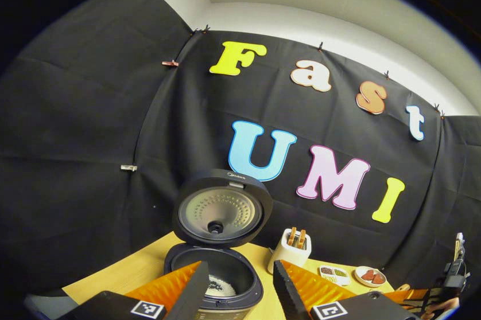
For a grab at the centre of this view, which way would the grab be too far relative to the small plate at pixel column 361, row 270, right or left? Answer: left
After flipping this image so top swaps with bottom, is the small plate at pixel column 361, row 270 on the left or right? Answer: right
